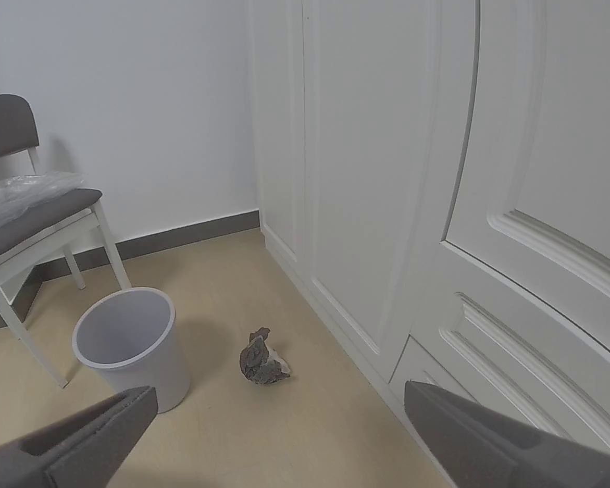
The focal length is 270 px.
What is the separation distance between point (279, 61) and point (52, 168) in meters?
0.943

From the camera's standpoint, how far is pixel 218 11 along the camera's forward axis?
0.820 metres

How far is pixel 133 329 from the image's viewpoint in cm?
57.4

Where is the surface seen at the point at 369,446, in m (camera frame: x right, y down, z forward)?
(0.149, 0.431, 0.484)

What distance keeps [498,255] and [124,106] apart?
1.182 metres

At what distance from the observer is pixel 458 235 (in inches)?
12.71

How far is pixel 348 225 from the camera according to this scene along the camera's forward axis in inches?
21.70

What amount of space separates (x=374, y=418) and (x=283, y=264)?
0.616 m

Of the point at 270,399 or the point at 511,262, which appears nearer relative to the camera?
the point at 511,262

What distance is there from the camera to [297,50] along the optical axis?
21.15 inches

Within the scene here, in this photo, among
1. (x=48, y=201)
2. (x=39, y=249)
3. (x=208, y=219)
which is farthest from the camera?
(x=208, y=219)

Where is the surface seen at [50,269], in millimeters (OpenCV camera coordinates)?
(-1144, 105, 891)

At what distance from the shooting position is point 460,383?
0.346 m

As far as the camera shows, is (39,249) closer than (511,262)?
No

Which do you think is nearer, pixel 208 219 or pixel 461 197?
pixel 461 197

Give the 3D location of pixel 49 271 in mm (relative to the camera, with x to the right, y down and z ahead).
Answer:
(-1153, 115, 891)

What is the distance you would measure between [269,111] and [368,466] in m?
0.940

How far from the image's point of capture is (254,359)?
52.4 centimetres

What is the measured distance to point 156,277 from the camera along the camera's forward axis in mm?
968

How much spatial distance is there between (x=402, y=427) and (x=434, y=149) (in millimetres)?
573

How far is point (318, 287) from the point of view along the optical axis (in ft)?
2.449

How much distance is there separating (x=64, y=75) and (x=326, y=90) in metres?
0.971

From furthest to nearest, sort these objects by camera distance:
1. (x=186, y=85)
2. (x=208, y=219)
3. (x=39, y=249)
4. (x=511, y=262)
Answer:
(x=208, y=219) > (x=186, y=85) > (x=39, y=249) > (x=511, y=262)
